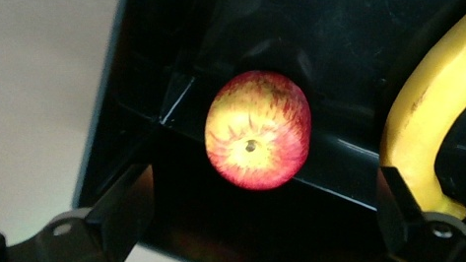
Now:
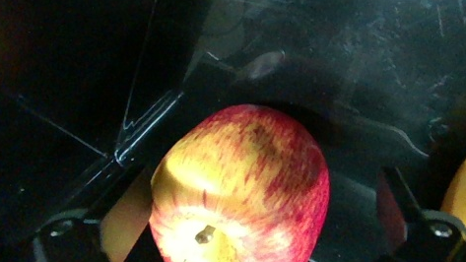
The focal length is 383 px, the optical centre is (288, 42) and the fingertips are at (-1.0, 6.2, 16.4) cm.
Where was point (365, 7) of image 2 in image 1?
[330, 7]
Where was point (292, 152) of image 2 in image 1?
[288, 90]
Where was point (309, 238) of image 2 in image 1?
[308, 136]
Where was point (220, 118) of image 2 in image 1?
[238, 81]
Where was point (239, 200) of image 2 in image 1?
[270, 118]
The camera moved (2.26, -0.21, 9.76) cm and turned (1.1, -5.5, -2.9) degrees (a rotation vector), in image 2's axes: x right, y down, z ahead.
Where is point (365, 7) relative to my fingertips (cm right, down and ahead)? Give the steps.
Match in image 1: (330, 7)
Lens distortion: small
With the camera's turn undone = (330, 7) rotated by (-1.1, 5.5, 2.9) degrees = (369, 17)
Disparity in y = 17 − 7 = 10 px
Pixels from centre = 17 − 42 = -25 px
Depth = (focal length × move down − pixels from centre × move ahead) ÷ disparity = (383 × (-0.21) − (-25) × 9.76) ÷ 10 = (-80.43 − (-244)) ÷ 10 = 163.57 ÷ 10 = 16.4 cm
Right of the camera = (x − centre x) × depth ÷ focal length = (365 − 288) × 16.4 ÷ 383 = 3.3 cm
Down from the camera = (y − centre y) × depth ÷ focal length = (7 − 42) × 16.4 ÷ 383 = -1.5 cm
From the fingertips = (right, down, depth) − fingertips = (3.3, -1.5, 16.4) − (-1.0, 6.2, 16.4) = (4.3, -7.7, 0.0) cm
Is that point where the fingertips would close? no
